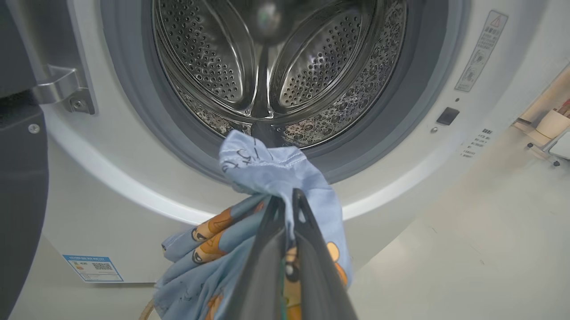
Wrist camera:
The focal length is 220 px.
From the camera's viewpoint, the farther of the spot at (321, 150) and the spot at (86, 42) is the spot at (321, 150).
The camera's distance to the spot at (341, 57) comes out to 47.4 cm.
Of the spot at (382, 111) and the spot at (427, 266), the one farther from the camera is the spot at (427, 266).
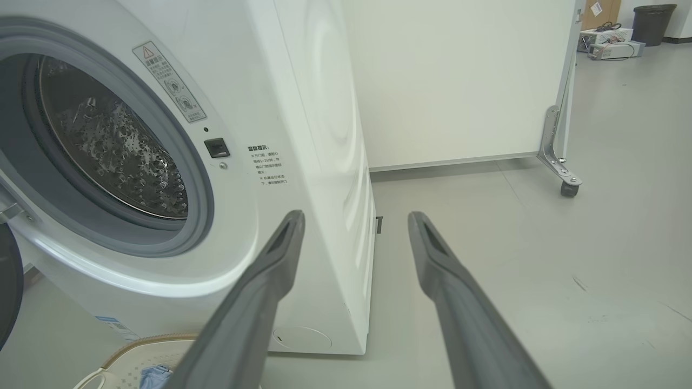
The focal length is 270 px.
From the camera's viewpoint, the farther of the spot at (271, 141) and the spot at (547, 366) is the spot at (547, 366).
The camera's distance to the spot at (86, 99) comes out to 47.0 cm.
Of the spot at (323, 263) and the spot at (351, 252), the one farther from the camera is the spot at (351, 252).
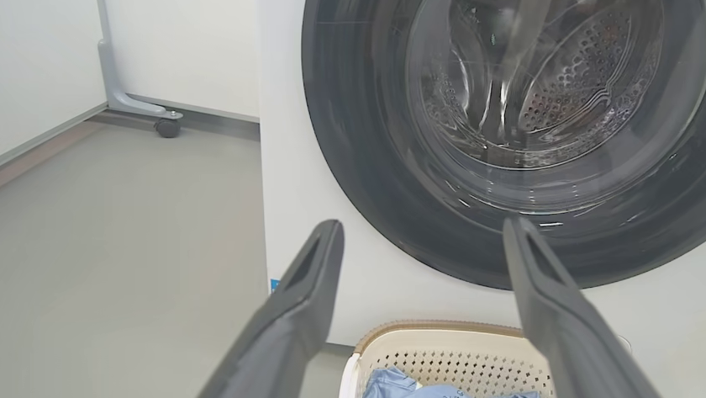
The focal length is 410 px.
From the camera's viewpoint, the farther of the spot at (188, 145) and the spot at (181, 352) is the spot at (188, 145).
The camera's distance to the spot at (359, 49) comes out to 33.8 cm.
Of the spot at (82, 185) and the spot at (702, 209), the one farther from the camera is the spot at (82, 185).
